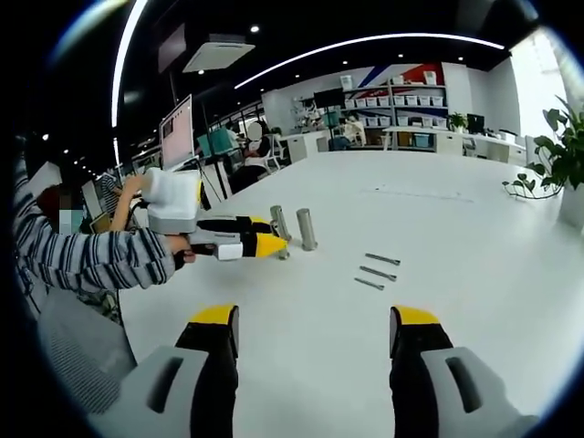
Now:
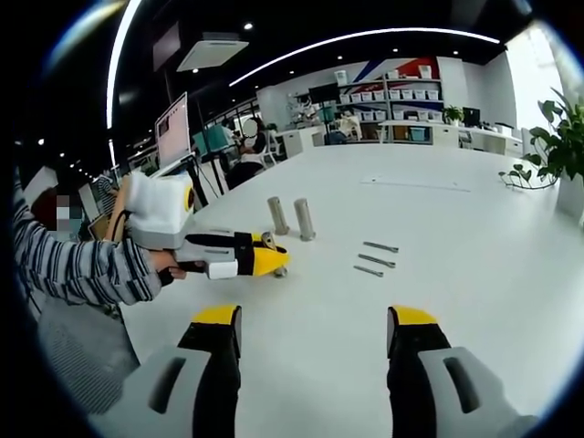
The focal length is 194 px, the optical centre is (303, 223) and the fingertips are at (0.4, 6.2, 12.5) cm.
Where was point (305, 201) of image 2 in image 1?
[307, 211]
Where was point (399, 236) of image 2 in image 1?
[401, 246]
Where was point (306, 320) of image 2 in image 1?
[305, 330]
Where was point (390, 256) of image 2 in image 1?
[391, 269]
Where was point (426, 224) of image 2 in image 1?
[429, 234]
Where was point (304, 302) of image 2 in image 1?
[304, 311]
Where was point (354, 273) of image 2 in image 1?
[355, 285]
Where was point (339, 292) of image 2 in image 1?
[340, 303]
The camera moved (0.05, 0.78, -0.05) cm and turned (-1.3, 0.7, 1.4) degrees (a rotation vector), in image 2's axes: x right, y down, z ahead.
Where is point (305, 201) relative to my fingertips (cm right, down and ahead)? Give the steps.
Match in image 1: (307, 211)
Lens distortion: small
With the camera's turn undone = (307, 211) rotated by (1.3, -0.7, -1.4) degrees = (304, 207)
Parallax in y = 207 − 201 = 6 px, too small to triangulate
Depth ≈ 28.2 cm
Right of the camera = (x − centre x) × depth ÷ focal length = (305 − 303) × 28.2 ÷ 194 = 0.3 cm
Down from the camera = (y − centre y) × depth ÷ focal length = (201 − 223) × 28.2 ÷ 194 = -3.2 cm
From the fingertips = (right, down, depth) − fingertips = (0.3, -3.2, 28.2) − (0.4, 6.2, 12.5) = (-0.1, -9.4, 15.7) cm
Would closing now pinch that exact spot? no
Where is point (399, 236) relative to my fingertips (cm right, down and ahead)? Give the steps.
Match in image 1: (401, 246)
Lens distortion: small
With the camera's turn undone = (401, 246) rotated by (1.3, -0.7, -1.4) degrees = (398, 239)
Parallax in y = 239 − 236 = 3 px, too small to triangulate
Depth ≈ 26.6 cm
Right of the camera ≈ 14.5 cm
Down from the camera ≈ 2.0 cm
From the fingertips = (right, down, depth) − fingertips = (14.5, 2.0, 26.6) − (0.4, 6.2, 12.5) = (14.1, -4.2, 14.1) cm
Would closing now pinch that exact spot? no
